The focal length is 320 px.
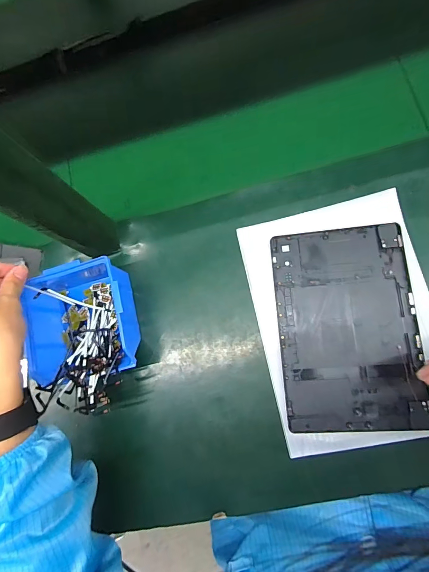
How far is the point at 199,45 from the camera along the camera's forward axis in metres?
0.540

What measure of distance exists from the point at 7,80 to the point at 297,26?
1.622ft

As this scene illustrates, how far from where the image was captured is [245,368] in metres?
0.391

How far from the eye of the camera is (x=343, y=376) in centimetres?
36.7

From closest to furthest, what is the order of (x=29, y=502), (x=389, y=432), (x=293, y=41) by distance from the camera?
1. (x=29, y=502)
2. (x=389, y=432)
3. (x=293, y=41)

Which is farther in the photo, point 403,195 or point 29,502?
point 403,195

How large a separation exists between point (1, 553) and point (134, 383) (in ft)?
0.626

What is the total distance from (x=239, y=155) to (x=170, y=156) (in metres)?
0.099

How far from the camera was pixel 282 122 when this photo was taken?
46.5 centimetres

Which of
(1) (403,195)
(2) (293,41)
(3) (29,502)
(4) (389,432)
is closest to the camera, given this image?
(3) (29,502)

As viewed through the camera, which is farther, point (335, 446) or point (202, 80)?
point (202, 80)

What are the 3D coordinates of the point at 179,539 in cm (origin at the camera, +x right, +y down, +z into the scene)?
(-11.1, 81.3, 101.6)

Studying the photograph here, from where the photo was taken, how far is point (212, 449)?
377mm

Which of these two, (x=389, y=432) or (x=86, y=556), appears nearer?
(x=86, y=556)

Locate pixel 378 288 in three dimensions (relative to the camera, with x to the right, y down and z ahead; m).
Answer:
(0.194, 0.003, 0.376)

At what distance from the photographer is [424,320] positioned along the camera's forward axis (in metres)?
0.355

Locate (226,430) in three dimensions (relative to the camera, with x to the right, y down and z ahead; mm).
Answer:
(15, 173, 378)

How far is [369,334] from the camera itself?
36.8cm

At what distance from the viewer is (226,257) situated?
1.367 feet

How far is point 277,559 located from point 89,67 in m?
0.719

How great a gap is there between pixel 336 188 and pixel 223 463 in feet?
1.192

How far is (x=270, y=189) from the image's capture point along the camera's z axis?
0.422 metres

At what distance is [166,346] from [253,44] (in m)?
0.531
